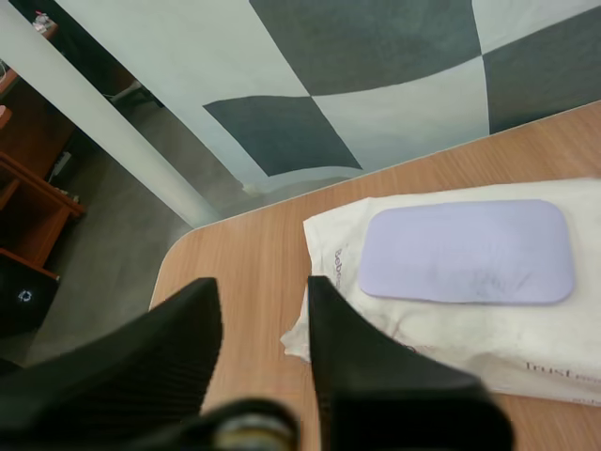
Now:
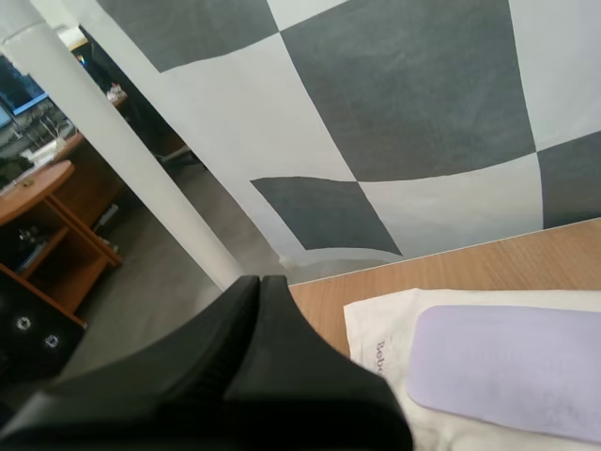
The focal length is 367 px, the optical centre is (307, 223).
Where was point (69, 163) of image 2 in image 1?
[3, 108]
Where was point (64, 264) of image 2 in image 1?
[23, 219]
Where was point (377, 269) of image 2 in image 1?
[336, 186]
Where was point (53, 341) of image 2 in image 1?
[27, 295]
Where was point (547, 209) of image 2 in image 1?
[493, 113]
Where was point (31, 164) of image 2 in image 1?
out of view
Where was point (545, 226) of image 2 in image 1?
[491, 132]
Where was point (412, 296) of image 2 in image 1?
[366, 205]
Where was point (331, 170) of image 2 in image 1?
[283, 86]
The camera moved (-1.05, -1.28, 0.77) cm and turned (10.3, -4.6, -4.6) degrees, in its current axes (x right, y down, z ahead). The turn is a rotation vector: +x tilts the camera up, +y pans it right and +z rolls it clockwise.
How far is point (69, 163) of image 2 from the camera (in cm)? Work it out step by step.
In image 1: (3, 108)
Lens distortion: small
Corrected for the turn = (3, 108) rotated by (-10.3, 4.6, 4.6) degrees = (67, 161)
Shift in x = 67 - 69 = -2 px, too small to triangulate
Estimated depth ≈ 163.0 cm
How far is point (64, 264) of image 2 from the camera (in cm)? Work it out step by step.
In image 1: (23, 219)
Lens distortion: small
Corrected for the turn = (23, 219) rotated by (-10.3, 4.6, 4.6) degrees = (64, 263)
Shift in y = 263 - 264 = -1 px, too small to triangulate
Estimated depth ≈ 219.1 cm
